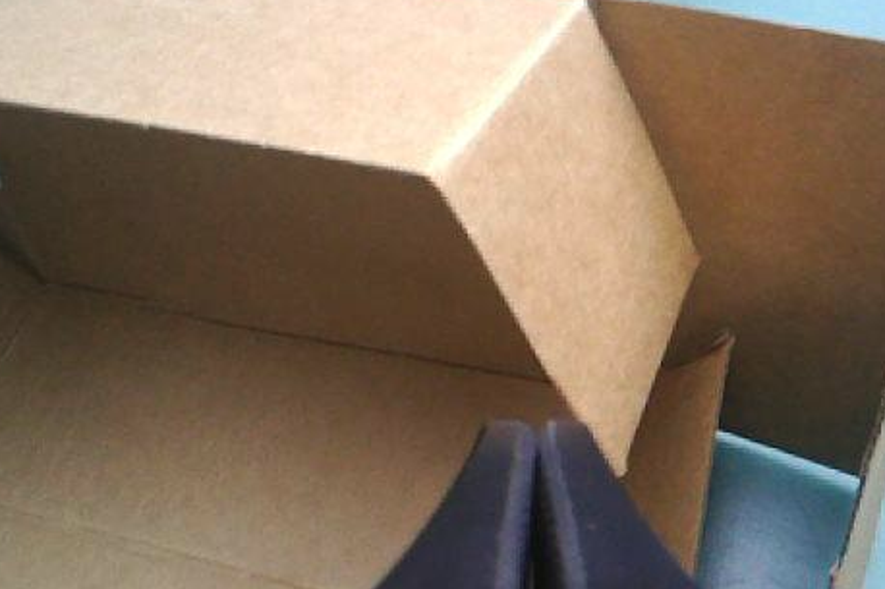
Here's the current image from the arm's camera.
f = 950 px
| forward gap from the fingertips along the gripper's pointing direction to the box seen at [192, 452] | 19.7 centimeters |
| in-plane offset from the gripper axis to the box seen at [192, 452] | 12.3 centimeters to the left, then 12.4 centimeters down |
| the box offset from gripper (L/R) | 12.3 centimeters to the left |
